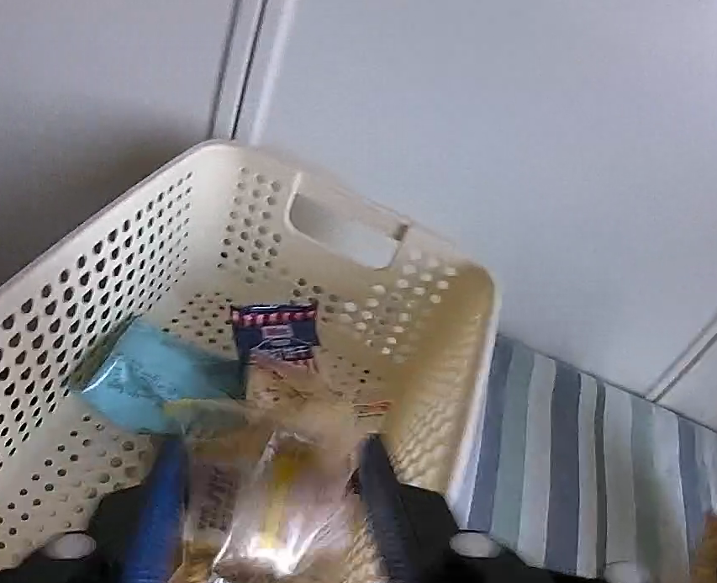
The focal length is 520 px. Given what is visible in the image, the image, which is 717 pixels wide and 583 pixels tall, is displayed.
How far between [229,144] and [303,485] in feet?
0.82

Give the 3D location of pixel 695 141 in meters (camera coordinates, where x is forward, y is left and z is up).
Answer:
(0.313, -0.253, 0.111)

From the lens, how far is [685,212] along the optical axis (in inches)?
13.74

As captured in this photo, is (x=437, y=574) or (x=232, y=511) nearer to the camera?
(x=437, y=574)

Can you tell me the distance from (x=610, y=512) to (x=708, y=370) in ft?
0.67

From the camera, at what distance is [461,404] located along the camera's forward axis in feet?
0.74

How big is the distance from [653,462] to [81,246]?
480mm

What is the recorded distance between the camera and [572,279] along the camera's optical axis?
15.85 inches

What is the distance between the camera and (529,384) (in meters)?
0.41

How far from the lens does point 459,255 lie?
30.5cm

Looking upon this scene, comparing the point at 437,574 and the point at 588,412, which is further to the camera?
the point at 588,412

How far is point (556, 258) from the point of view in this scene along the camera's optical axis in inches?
15.49

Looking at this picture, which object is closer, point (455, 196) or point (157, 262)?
point (157, 262)

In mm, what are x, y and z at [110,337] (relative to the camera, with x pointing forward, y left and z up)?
(277, 143, -26)

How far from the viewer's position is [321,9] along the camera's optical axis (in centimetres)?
29.8

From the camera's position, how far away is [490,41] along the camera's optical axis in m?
0.30

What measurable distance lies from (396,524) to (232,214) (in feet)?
0.94

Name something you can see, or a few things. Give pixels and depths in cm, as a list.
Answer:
- cream perforated basket [5, 374]: 19.0 cm
- snack packet [266, 526]: 11.0 cm
- light blue packet [148, 387]: 24.6 cm
